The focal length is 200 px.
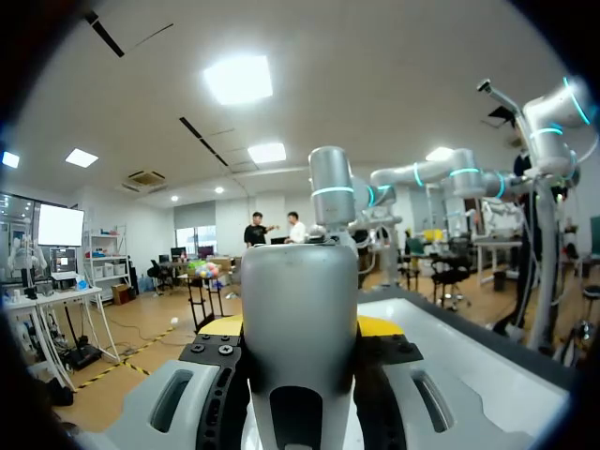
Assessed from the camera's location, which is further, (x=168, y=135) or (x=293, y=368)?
(x=168, y=135)

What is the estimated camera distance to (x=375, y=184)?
80.7cm

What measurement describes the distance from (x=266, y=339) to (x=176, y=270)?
17.754 ft

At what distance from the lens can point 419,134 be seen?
2699 mm

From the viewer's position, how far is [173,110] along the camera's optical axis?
1.566 m

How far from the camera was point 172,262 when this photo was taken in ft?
14.633

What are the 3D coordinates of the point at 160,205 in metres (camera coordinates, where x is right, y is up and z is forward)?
(-4.185, 0.758, 4.657)

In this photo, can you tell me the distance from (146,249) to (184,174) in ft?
8.247

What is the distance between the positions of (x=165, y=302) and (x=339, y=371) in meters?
4.408

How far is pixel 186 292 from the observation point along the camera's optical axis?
414.3 cm

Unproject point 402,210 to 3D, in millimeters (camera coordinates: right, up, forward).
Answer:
(2539, 552, 4689)

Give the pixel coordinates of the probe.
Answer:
(298, 282)

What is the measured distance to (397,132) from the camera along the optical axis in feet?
8.925

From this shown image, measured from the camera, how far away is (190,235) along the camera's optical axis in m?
4.901

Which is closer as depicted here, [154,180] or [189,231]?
[154,180]

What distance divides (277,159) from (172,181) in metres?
2.434

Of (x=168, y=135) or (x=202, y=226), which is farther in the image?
(x=202, y=226)

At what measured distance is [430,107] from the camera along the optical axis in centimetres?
190.8
